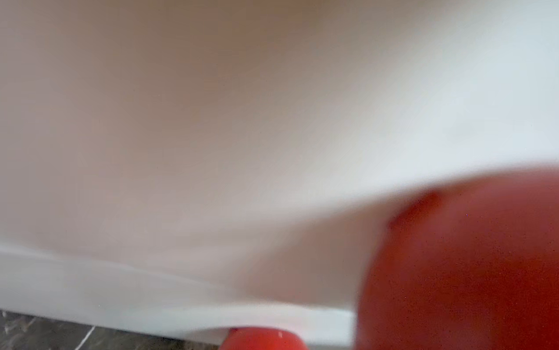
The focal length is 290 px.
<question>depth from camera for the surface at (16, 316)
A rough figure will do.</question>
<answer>roughly 9 centimeters</answer>
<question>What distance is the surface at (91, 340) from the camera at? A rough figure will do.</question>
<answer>roughly 10 centimeters</answer>
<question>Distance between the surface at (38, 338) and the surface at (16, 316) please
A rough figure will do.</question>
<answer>roughly 1 centimeter</answer>
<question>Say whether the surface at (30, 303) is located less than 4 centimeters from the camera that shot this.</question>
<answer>no</answer>
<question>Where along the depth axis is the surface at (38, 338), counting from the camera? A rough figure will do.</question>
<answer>roughly 9 centimeters</answer>
